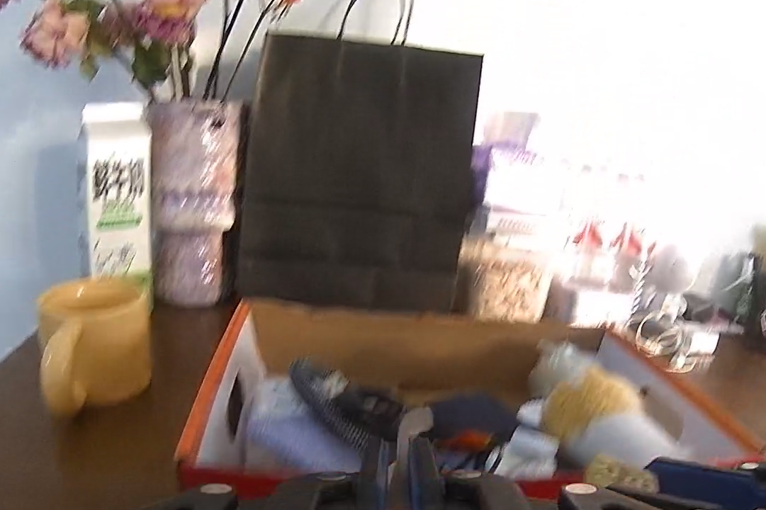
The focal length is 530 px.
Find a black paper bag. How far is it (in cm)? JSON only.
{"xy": [356, 201], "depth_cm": 58.2}
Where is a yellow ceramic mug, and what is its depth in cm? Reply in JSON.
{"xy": [92, 323], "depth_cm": 33.7}
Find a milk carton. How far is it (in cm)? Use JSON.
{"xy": [116, 134], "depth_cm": 47.5}
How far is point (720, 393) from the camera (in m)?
0.521
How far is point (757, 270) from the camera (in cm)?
76.9
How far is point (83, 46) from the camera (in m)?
0.418
